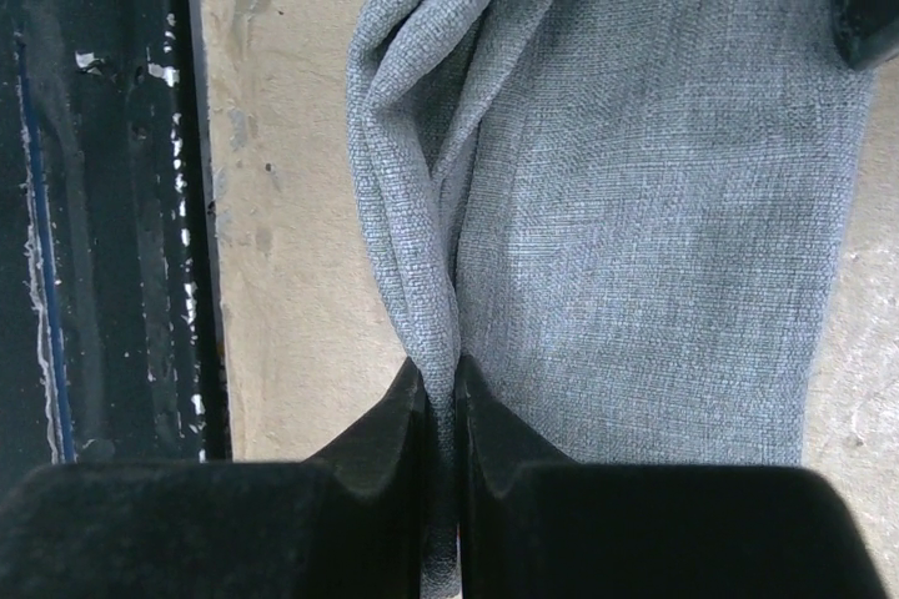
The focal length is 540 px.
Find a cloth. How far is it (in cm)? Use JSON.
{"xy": [602, 146], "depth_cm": 12.9}
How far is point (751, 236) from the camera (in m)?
0.122
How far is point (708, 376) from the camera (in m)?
0.128
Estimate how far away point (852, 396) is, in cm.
13.2
